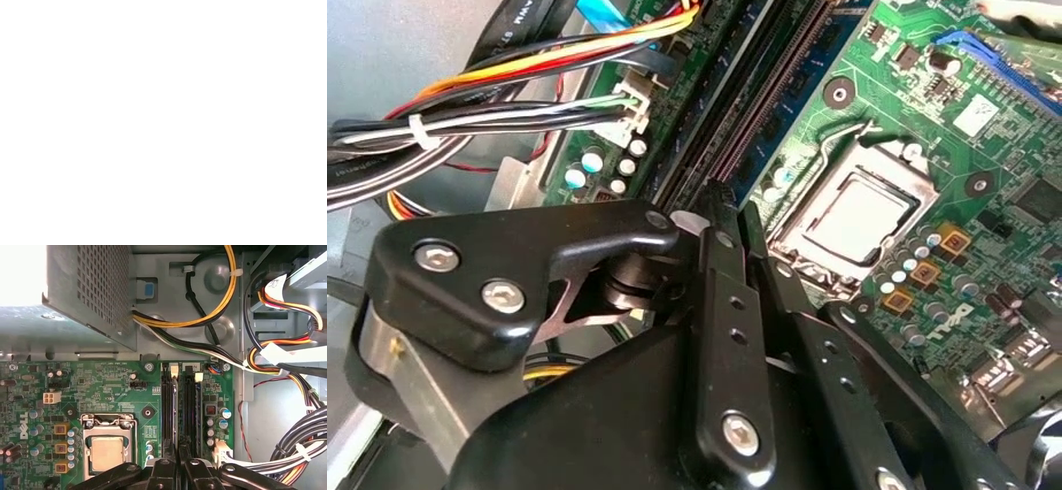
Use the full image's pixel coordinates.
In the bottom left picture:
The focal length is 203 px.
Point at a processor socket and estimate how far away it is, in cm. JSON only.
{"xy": [108, 449], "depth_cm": 18.7}
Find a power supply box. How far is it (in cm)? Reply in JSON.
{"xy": [87, 290], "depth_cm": 7.9}
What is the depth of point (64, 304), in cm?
6.1
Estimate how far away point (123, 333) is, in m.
0.144
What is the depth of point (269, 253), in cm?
15.7
